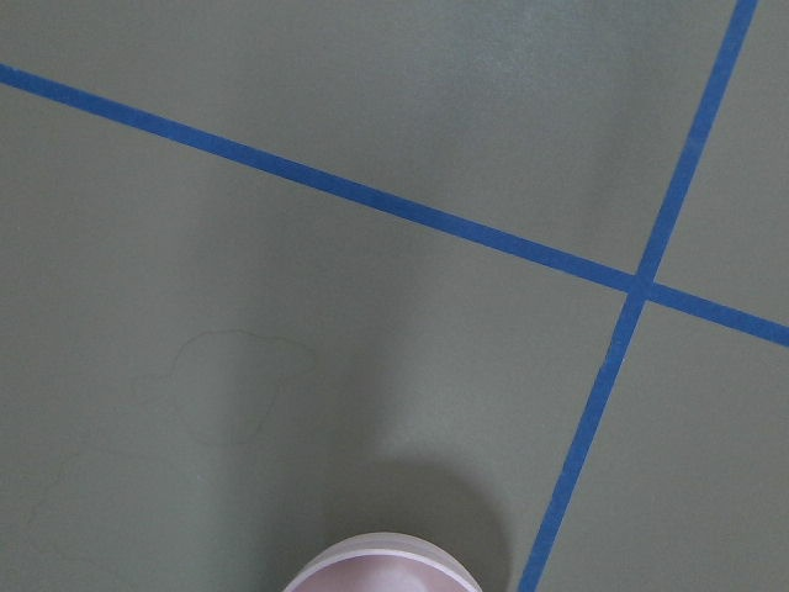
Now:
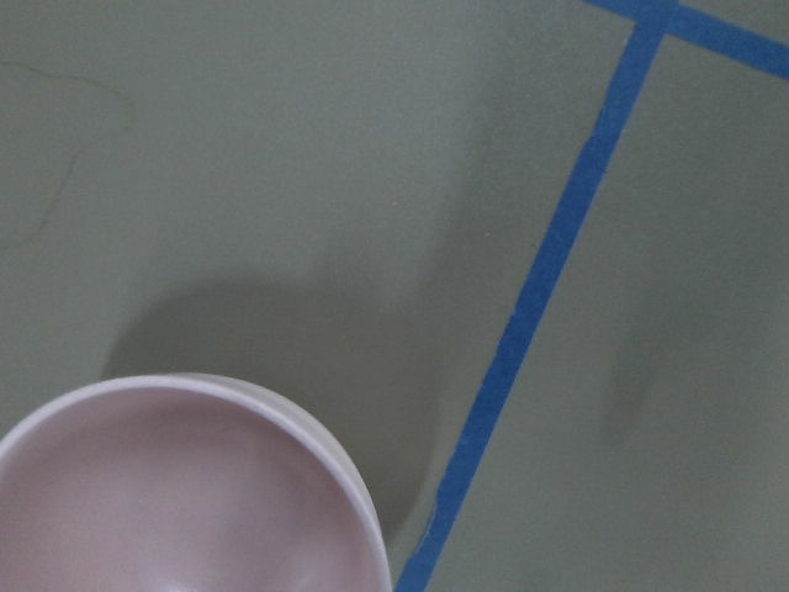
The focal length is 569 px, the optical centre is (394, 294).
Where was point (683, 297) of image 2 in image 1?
[668, 459]
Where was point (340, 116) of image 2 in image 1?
[445, 356]
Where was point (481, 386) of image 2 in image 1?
[543, 519]
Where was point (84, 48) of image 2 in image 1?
[280, 319]
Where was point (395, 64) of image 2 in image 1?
[478, 323]
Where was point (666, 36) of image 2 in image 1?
[647, 301]
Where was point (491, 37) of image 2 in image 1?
[538, 305]
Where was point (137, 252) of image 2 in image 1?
[318, 443]
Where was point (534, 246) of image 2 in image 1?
[572, 431]
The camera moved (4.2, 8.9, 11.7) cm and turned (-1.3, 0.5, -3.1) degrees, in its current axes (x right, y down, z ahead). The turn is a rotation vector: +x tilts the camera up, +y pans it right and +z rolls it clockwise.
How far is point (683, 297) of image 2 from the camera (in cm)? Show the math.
Same point in image 1: (668, 459)
Lens distortion: small
Without the rotation = (668, 459) rotated by (1.3, -0.5, 3.1) degrees = (651, 459)
Disparity in y = 459 − 297 = 162 px
Pixels from centre = 459 − 294 = 165 px
Depth = (focal length × move down − pixels from centre × move ahead) / disparity = (569 × 8.9 − 165 × 11.7) / 162 = (5064.1 − 1930.5) / 162 = 3133.6 / 162 = 19.3 cm
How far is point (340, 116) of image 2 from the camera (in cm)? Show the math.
Same point in image 1: (445, 356)
Lens distortion: small
Without the rotation = (445, 356) rotated by (1.3, -0.5, 3.1) degrees = (437, 345)
Disparity in y = 345 − 116 = 229 px
Pixels from centre = 345 − 294 = 51 px
Depth = (focal length × move down − pixels from centre × move ahead) / disparity = (569 × 8.9 − 51 × 11.7) / 229 = (5064.1 − 596.7) / 229 = 4467.4 / 229 = 19.5 cm
